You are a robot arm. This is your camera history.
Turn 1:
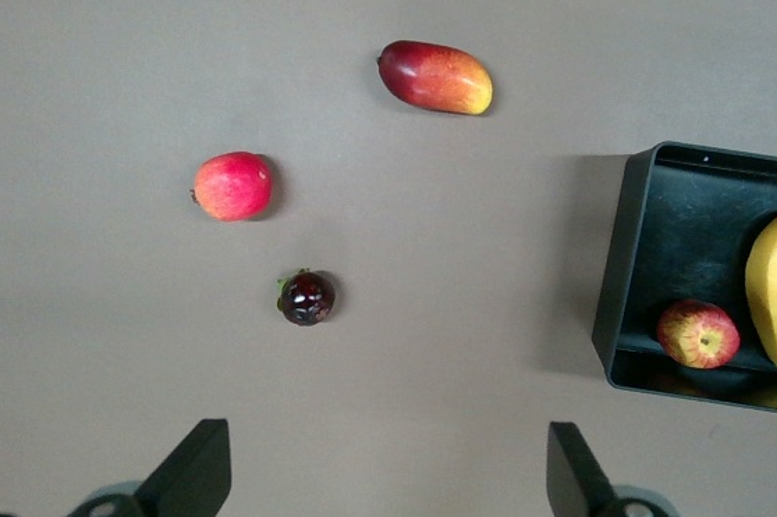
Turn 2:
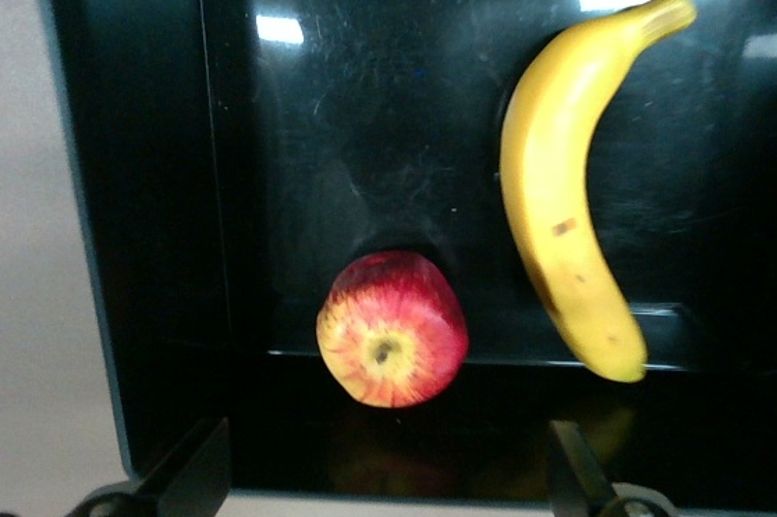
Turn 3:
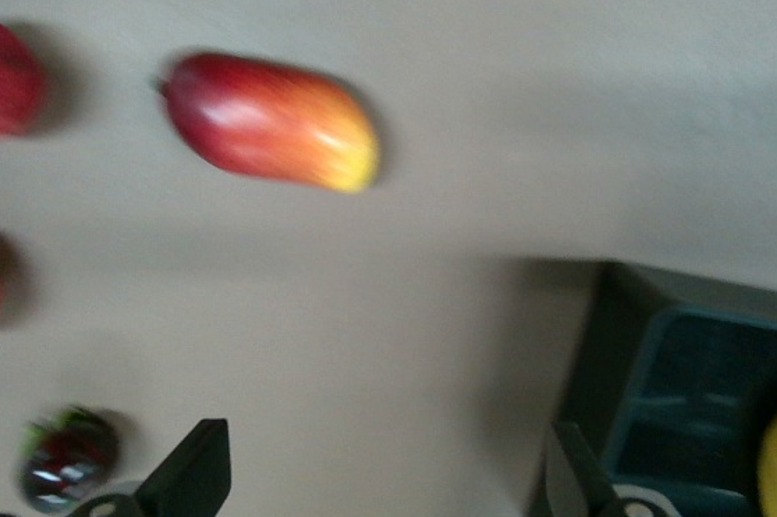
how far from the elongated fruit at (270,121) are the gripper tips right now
18.3cm
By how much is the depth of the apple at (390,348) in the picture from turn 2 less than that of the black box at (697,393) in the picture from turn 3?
14.6cm
